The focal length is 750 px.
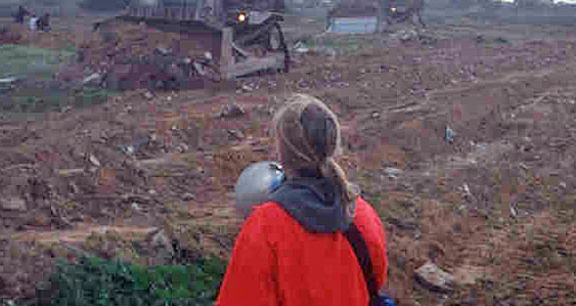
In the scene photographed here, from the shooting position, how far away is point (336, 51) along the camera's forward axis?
2475cm

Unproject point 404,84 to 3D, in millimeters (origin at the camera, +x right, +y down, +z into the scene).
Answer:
(2438, -1433, 15604)

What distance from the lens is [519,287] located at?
6144 millimetres

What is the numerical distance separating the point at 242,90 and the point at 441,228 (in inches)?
310

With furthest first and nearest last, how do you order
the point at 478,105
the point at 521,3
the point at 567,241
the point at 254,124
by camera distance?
the point at 521,3 > the point at 478,105 > the point at 254,124 > the point at 567,241

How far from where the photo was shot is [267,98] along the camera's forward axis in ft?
43.6

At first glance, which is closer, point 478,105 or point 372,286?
point 372,286

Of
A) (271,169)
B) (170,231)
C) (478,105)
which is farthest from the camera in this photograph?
(478,105)

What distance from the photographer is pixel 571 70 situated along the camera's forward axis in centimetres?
1885

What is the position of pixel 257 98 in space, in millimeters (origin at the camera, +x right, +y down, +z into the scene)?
(-544, -964, 13340)

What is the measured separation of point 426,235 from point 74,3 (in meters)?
60.0

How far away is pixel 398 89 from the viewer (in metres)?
15.1

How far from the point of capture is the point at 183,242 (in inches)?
223

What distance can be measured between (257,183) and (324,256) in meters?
0.79

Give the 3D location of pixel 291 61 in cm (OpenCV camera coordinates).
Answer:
(8, -242, 1995)

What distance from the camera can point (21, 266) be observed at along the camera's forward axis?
453 cm

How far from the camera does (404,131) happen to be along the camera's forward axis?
10.6 meters

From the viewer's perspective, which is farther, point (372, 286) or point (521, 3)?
point (521, 3)

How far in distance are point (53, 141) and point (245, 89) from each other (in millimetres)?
6710

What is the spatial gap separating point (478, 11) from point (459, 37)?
23430 mm

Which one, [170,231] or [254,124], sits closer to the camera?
[170,231]

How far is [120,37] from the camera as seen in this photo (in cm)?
1639

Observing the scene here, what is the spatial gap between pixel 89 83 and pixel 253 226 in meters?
13.3
